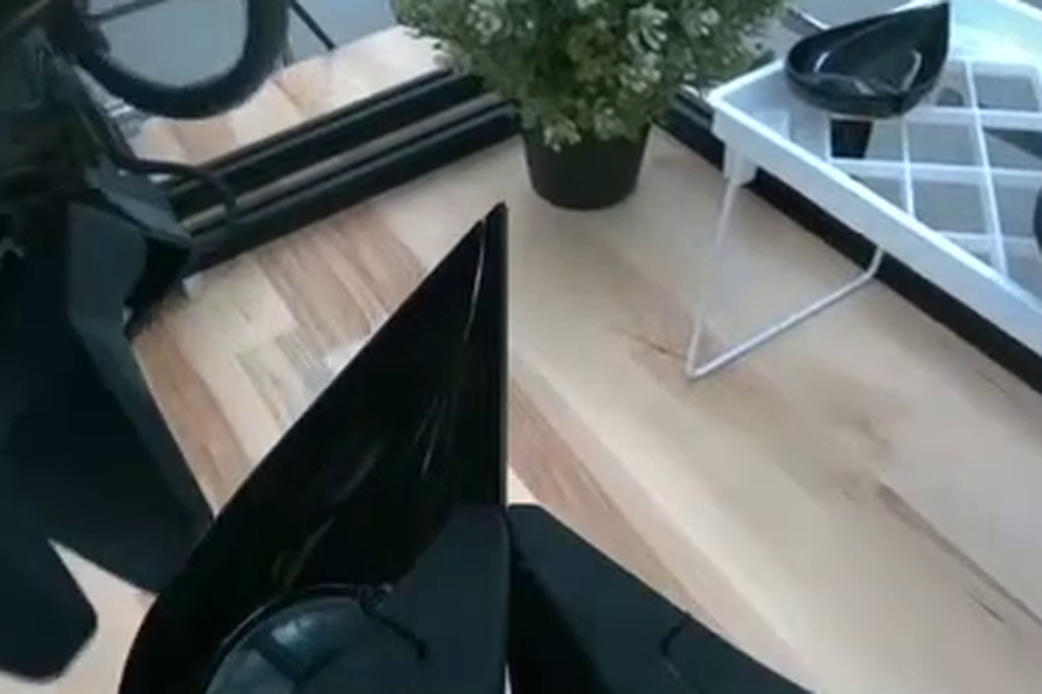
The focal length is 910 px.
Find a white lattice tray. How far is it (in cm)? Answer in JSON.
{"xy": [936, 192], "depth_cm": 30.0}
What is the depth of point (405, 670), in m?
0.065
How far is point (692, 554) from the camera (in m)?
0.383
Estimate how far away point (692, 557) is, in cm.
38.2
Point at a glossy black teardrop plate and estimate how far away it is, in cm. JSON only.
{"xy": [860, 68], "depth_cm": 32.5}
